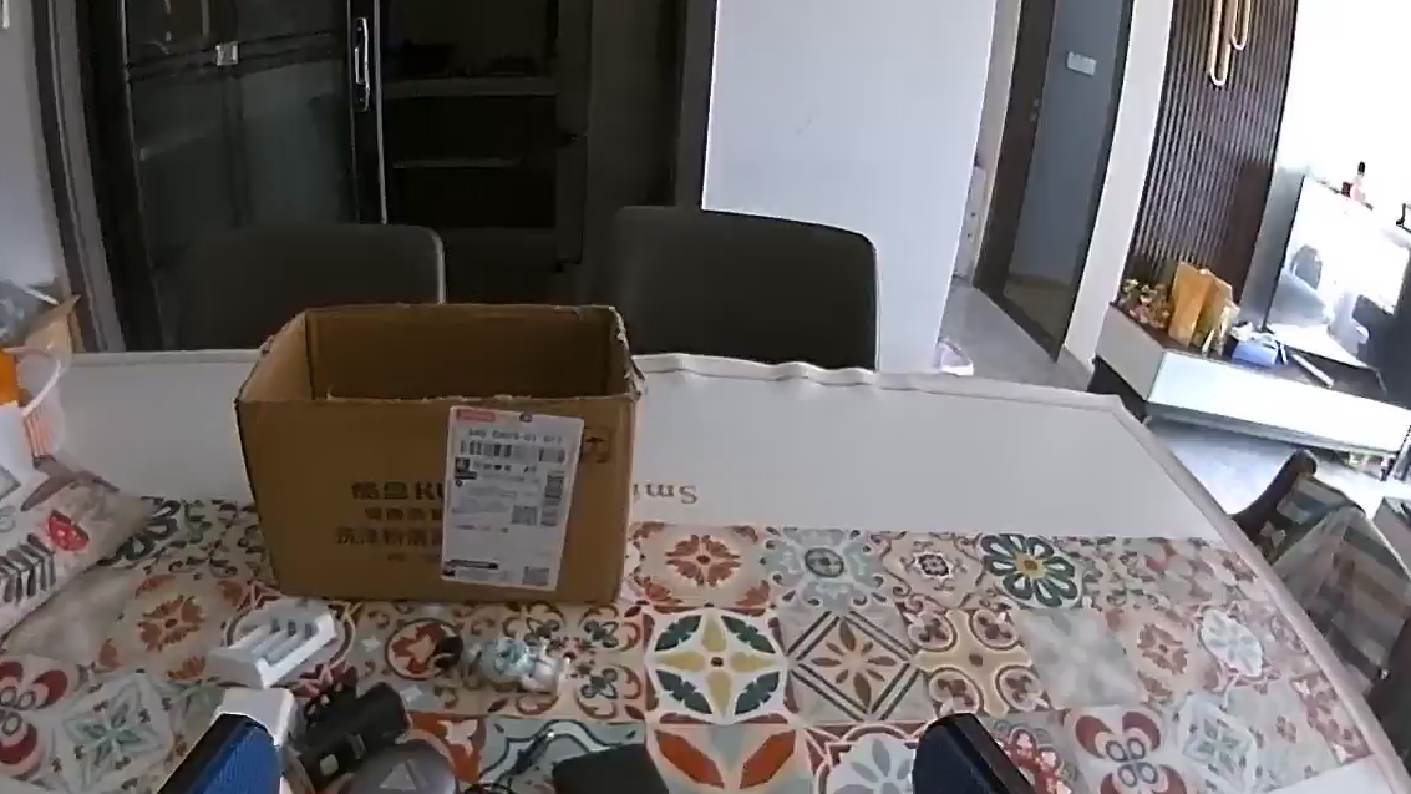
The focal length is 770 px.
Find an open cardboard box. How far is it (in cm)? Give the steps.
Location: (448, 460)
Endpoints: (243, 448), (632, 454)
Size in pixels = sqrt((632 - 243)^2 + (454 - 448)^2) = 389 px
Real size: about 23.1 cm
Distance from the camera = focal length * real size / size in pixels = 770 * 23.1 / 389 = 45.7 cm
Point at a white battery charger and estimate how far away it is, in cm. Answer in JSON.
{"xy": [277, 643], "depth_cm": 44.6}
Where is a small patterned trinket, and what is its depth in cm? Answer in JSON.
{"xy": [511, 662], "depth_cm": 43.6}
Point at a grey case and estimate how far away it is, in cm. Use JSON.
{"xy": [401, 787], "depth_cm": 35.6}
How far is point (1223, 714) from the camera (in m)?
0.412
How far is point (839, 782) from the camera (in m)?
0.396
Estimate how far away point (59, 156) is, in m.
1.400
